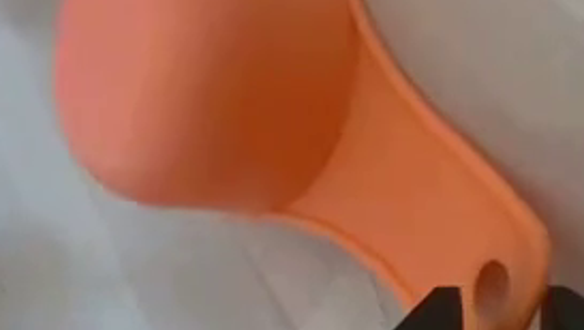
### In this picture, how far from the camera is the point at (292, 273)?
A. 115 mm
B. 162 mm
B

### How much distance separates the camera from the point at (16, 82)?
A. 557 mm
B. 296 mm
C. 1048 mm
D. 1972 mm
B

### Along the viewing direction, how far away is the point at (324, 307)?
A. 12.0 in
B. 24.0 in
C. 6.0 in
C

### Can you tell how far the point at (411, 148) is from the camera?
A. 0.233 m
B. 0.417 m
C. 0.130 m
C

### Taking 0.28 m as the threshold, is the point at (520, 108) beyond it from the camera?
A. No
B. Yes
A

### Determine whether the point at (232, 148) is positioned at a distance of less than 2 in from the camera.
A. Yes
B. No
B

